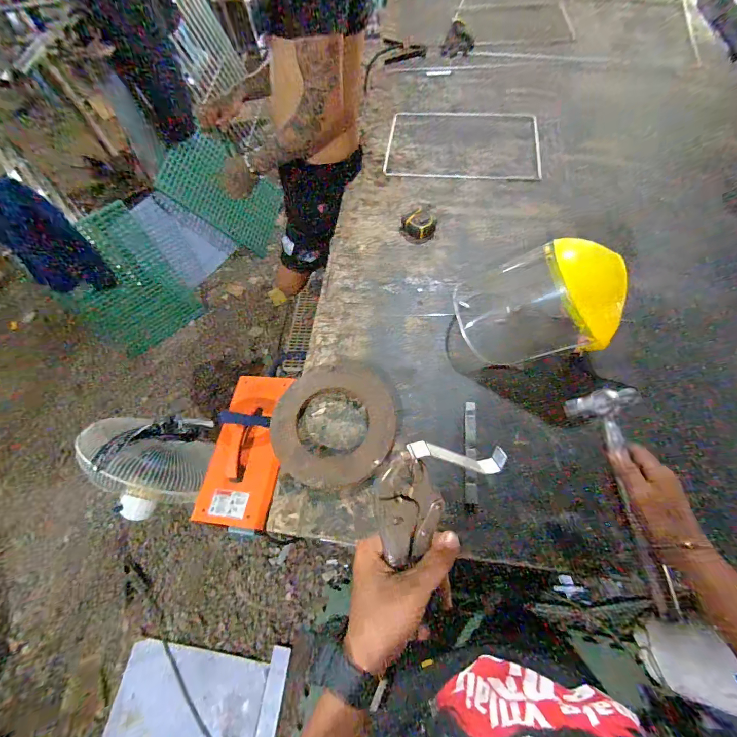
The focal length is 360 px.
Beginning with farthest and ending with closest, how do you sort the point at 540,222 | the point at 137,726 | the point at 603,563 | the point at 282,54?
the point at 137,726, the point at 540,222, the point at 282,54, the point at 603,563

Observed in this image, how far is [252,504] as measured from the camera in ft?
2.876

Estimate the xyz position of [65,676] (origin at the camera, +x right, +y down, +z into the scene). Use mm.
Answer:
(-1035, 1052, 1230)

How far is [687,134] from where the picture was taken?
1323mm

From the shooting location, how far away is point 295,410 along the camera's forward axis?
2.389 ft

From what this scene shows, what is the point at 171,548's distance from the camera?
1.395 m

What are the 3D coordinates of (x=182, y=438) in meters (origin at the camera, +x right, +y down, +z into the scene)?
(-0.606, 0.229, 1.176)

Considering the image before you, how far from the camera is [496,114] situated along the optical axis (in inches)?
45.22

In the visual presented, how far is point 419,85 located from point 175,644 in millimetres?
2115

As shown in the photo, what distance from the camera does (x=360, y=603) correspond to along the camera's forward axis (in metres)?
0.322

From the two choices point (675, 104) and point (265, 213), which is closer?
point (675, 104)

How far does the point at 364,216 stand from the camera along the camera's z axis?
97.0cm

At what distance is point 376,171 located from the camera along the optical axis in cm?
106.2

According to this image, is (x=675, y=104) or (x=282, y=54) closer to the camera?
(x=282, y=54)

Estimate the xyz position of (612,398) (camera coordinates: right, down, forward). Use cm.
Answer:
(32.6, 4.0, 48.1)

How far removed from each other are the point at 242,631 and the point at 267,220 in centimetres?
174.8

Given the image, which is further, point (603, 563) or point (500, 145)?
point (500, 145)

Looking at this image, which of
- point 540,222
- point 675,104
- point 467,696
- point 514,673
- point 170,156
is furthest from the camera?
point 170,156

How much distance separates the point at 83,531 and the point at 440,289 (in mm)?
1760

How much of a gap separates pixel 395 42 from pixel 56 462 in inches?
83.81

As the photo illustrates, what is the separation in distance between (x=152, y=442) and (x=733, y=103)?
2.154 meters

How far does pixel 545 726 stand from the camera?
317 millimetres

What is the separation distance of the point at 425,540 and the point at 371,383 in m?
0.444
